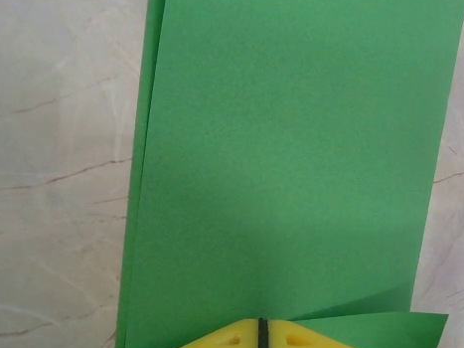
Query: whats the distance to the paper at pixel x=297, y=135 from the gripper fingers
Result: 5.0 centimeters
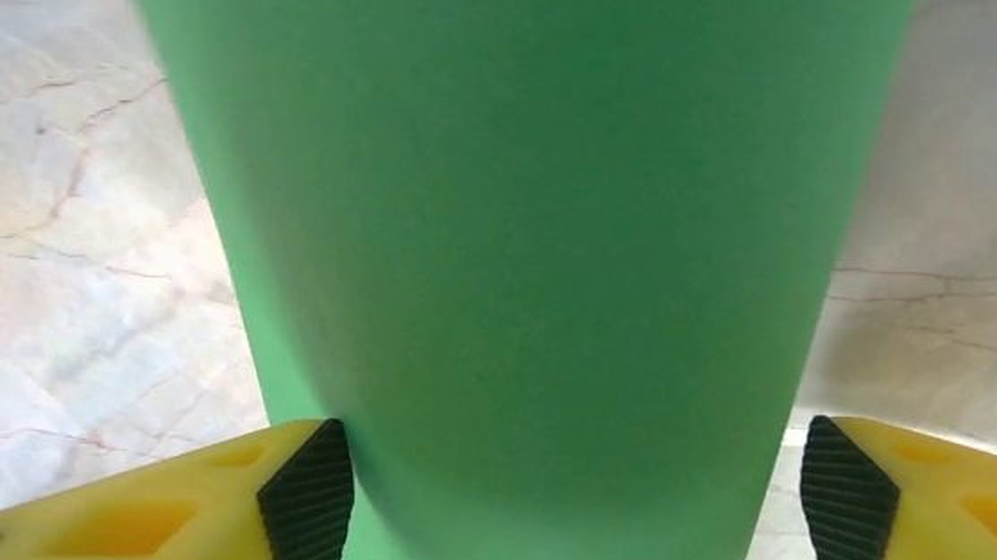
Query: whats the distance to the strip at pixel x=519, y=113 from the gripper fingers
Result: 4.6 centimeters
